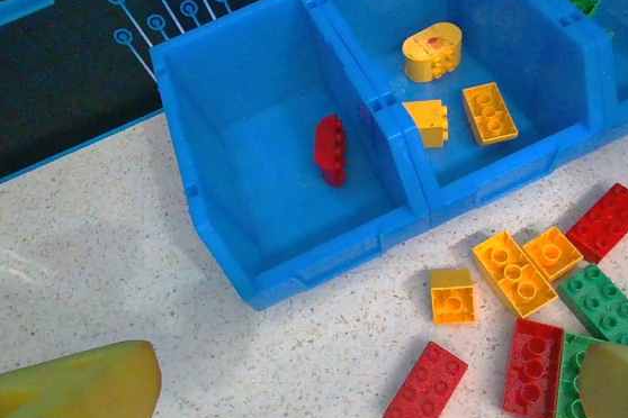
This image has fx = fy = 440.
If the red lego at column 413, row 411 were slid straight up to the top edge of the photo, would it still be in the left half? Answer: no
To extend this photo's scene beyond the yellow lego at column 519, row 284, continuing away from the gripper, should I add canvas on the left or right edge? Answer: right
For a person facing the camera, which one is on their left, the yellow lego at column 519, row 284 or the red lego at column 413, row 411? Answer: the yellow lego
